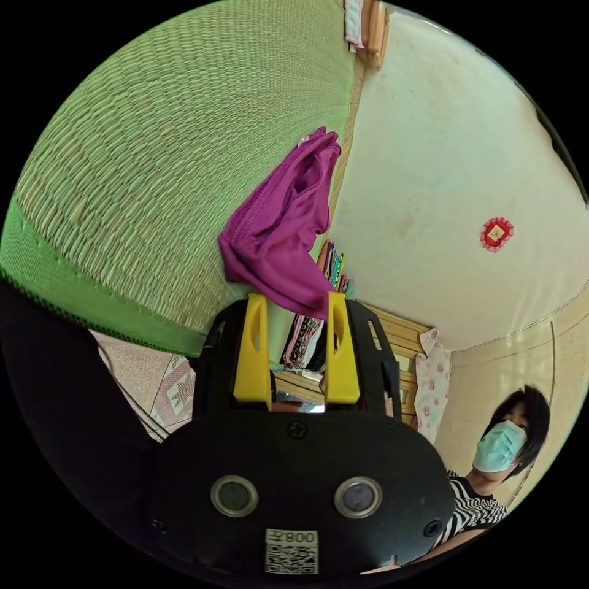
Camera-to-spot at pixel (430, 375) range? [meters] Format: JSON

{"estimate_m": 1.42}

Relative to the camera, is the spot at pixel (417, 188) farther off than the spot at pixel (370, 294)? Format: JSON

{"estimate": false}

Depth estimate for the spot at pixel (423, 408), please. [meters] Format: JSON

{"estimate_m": 1.25}

